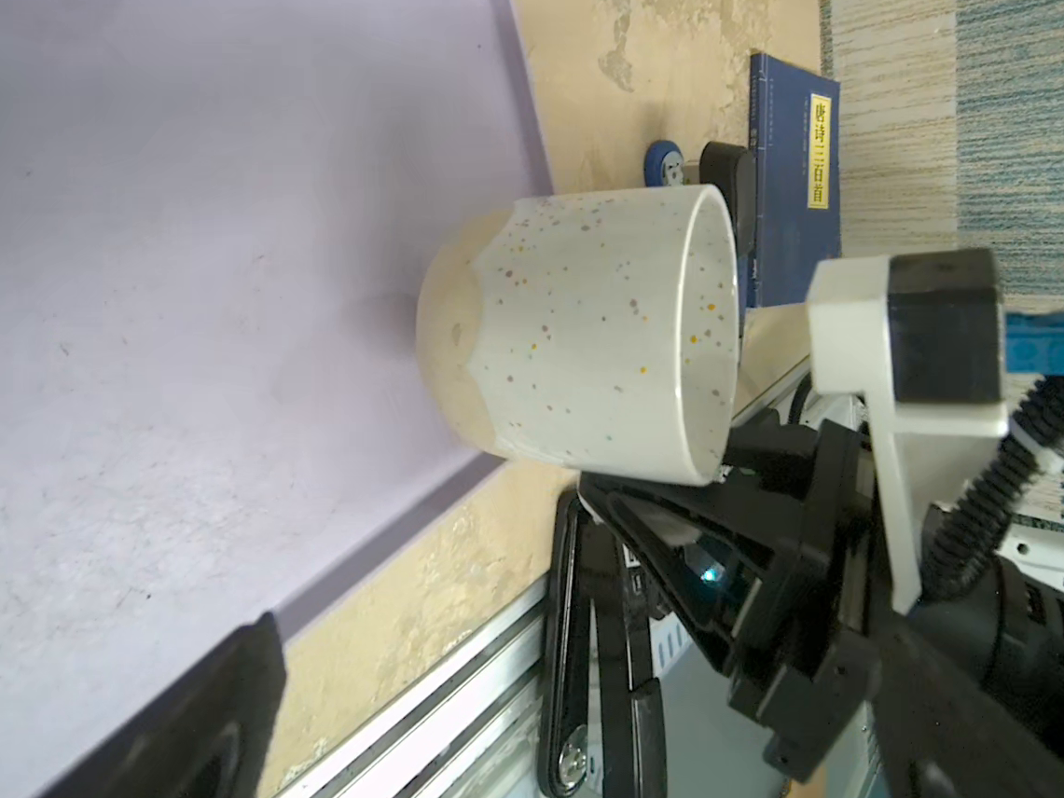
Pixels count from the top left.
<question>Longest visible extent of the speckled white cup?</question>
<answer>4.7 inches</answer>
